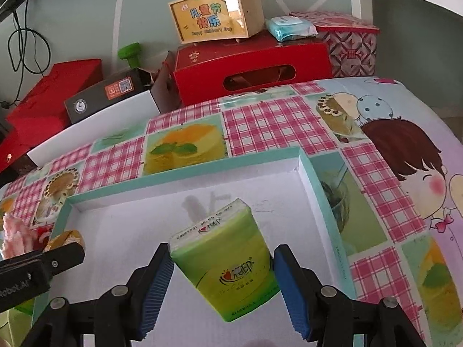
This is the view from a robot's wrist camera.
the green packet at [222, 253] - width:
4.3 centimeters
